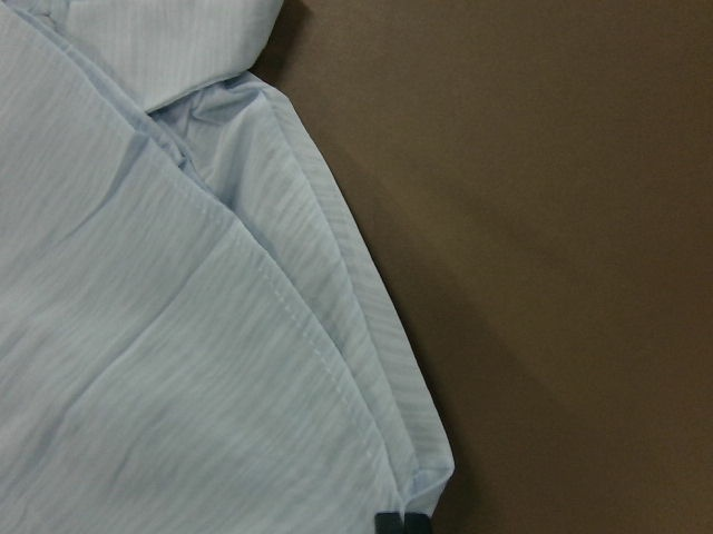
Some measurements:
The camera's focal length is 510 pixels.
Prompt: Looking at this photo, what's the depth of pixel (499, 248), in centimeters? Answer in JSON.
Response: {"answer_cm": 18.4}

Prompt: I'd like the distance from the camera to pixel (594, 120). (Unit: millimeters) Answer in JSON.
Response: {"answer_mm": 179}

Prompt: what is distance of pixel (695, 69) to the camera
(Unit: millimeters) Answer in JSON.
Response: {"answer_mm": 172}

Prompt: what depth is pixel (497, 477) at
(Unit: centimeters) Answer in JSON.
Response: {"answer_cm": 18.1}

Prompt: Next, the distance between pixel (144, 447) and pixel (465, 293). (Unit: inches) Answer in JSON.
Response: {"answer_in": 5.5}

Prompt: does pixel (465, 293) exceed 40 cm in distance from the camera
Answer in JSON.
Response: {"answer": false}

